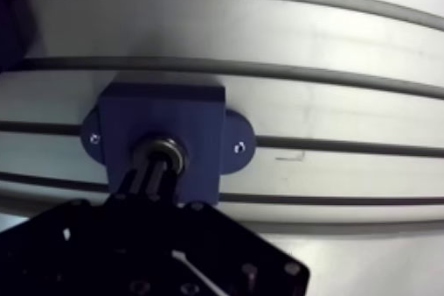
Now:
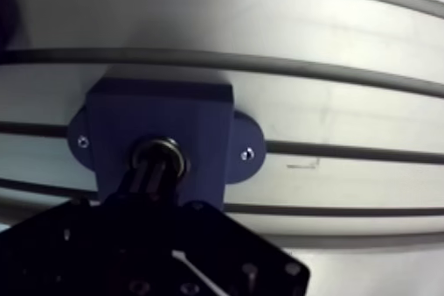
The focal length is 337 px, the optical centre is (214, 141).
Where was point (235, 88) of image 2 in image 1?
[227, 90]
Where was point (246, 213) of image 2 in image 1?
[240, 202]
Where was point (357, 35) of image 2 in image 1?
[335, 41]
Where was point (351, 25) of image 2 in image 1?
[330, 33]
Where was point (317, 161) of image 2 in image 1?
[303, 154]
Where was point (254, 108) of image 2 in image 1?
[245, 107]
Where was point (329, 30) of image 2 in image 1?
[310, 37]
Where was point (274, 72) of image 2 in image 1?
[261, 75]
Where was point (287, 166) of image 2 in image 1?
[276, 159]
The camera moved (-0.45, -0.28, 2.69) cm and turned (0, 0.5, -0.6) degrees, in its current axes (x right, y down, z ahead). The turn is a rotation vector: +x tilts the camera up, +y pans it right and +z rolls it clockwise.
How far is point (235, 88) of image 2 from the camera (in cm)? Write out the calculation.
Same point in image 1: (227, 90)
Lens distortion: small
With the camera's turn undone = (227, 90) rotated by (0, -0.5, 0.6) degrees = (225, 90)
Disparity in x = 225 − 235 = -10 px
Pixels from centre = 225 − 214 = 11 px
Depth = (focal length × move right − pixels from centre × move ahead) ÷ disparity = (337 × (-0.45) − 11 × 2.69) ÷ (-10) = (-151.65 − 29.59) ÷ (-10) = -181.24 ÷ (-10) = 18.1 cm
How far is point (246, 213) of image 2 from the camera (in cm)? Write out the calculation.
Same point in image 1: (240, 202)
Lens distortion: small
With the camera's turn undone = (240, 202) rotated by (0, -0.5, 0.6) degrees = (236, 202)
Disparity in y = 202 − 213 = -11 px
Pixels from centre = 202 − 141 = 61 px
Depth = (focal length × move down − pixels from centre × move ahead) ÷ disparity = (337 × (-0.28) − 61 × 2.69) ÷ (-11) = (-94.36 − 164.09) ÷ (-11) = -258.45 ÷ (-11) = 23.5 cm
